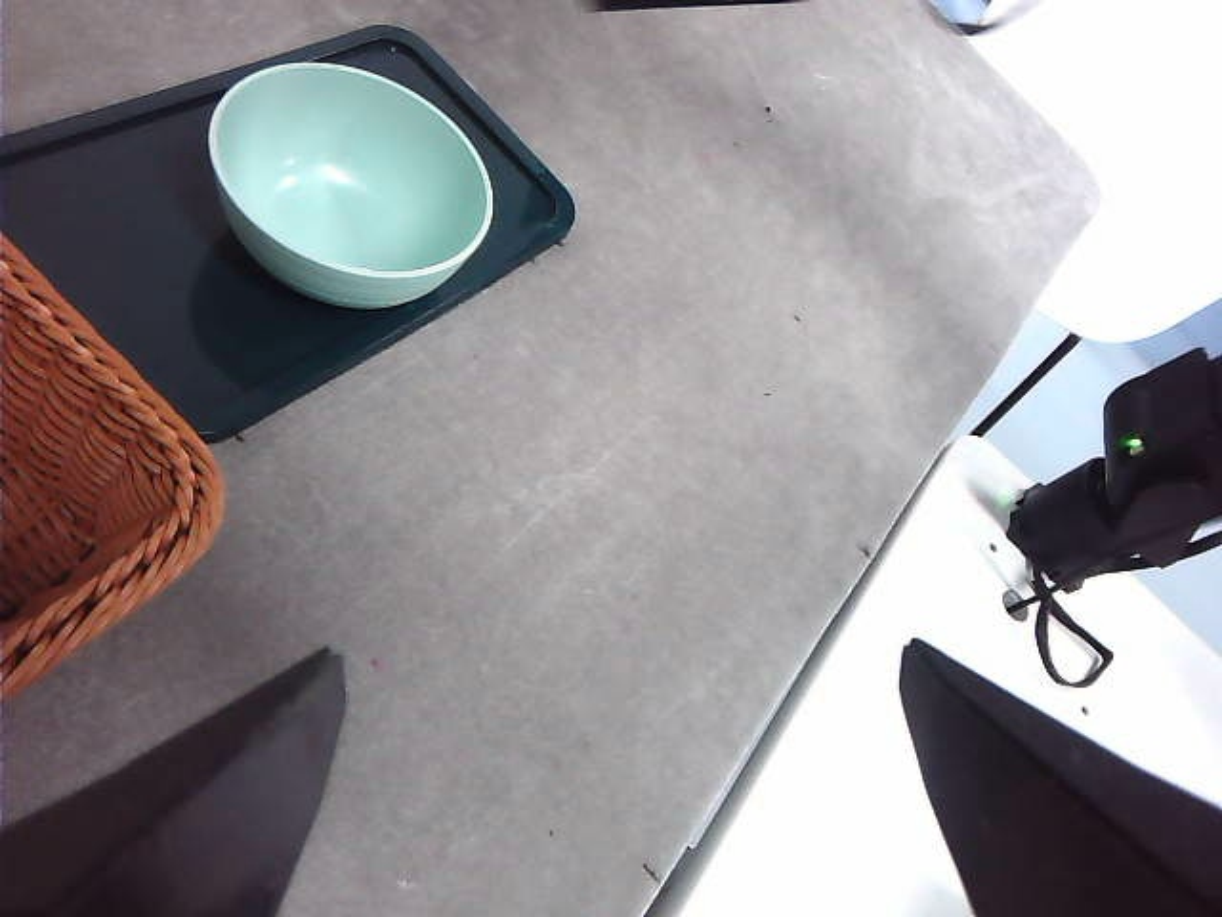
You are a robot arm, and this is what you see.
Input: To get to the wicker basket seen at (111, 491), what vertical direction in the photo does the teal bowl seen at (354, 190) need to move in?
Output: down
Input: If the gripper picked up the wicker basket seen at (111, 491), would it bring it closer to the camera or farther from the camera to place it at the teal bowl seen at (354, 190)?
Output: farther
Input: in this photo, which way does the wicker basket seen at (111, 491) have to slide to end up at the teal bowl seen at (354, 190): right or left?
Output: right
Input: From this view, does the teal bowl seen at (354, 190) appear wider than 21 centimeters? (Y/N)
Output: N.
